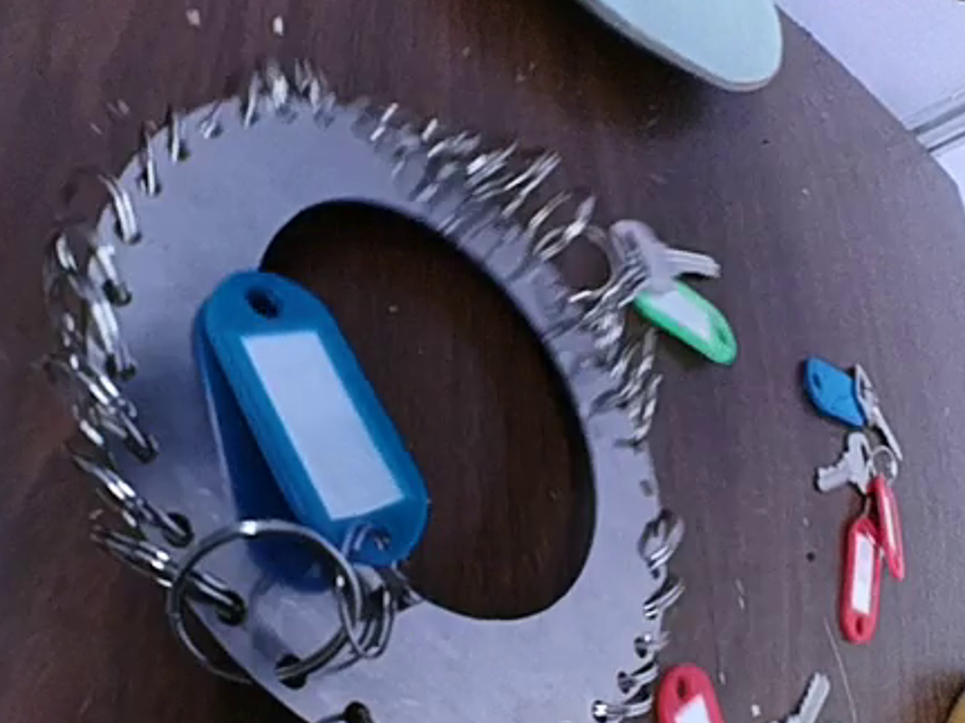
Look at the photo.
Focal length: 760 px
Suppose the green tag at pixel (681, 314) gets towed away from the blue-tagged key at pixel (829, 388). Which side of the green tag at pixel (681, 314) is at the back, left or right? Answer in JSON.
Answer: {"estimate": "right"}
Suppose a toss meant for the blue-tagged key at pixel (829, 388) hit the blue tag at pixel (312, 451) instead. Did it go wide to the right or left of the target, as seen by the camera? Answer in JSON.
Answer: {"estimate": "left"}
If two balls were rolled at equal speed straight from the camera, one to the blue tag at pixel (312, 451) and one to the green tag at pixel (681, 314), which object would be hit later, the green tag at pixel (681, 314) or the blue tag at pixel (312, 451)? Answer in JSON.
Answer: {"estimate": "the green tag"}
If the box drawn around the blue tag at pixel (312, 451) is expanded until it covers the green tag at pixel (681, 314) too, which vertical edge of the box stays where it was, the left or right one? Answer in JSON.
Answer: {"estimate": "left"}
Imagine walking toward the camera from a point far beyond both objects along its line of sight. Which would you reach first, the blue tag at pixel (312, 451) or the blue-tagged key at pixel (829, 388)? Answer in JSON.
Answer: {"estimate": "the blue-tagged key"}
